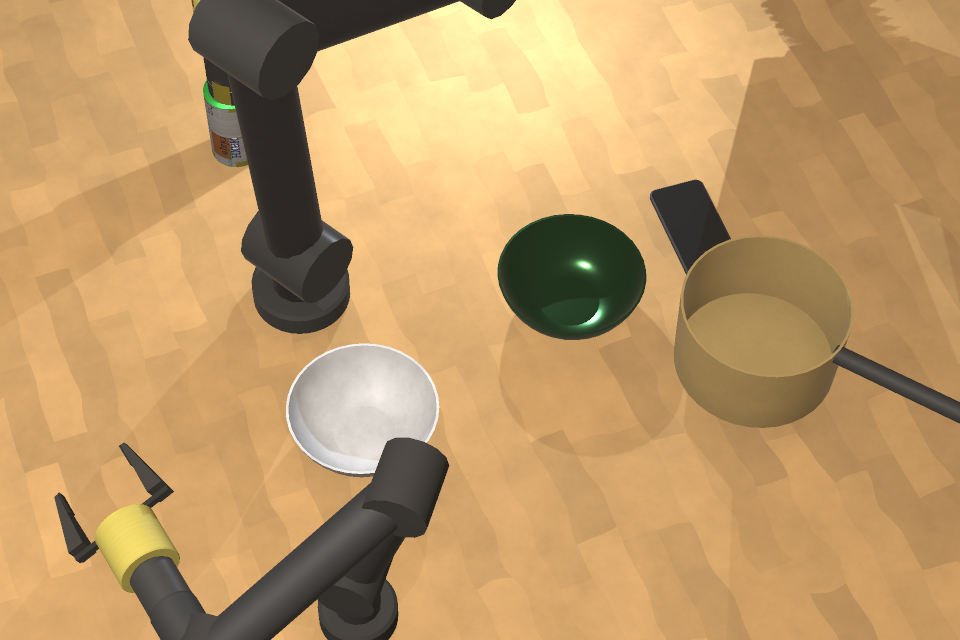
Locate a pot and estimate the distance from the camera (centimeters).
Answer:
[773,332], 238.1 centimeters

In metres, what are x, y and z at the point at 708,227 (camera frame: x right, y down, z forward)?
(0.287, -0.116, 2.465)

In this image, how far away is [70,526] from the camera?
2023 millimetres

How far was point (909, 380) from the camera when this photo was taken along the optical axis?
2.19m

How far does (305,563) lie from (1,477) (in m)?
0.54

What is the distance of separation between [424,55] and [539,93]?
0.17 m

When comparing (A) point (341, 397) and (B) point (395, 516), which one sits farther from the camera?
(A) point (341, 397)

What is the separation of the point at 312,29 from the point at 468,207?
1.816 ft

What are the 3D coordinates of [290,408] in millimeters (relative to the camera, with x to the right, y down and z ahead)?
(-217, 102, 2253)

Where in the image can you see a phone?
(689,220)

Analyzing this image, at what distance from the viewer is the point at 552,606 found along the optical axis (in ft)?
7.13

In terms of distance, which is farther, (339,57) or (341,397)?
(339,57)

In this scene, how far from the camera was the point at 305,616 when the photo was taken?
85.19 inches

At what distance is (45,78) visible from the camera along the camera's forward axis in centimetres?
259.9

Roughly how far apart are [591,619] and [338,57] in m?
0.88

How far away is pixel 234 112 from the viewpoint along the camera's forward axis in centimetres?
242.6

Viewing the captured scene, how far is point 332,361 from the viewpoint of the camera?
90.50 inches

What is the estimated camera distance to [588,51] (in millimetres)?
2639

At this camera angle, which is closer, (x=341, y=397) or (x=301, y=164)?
(x=301, y=164)
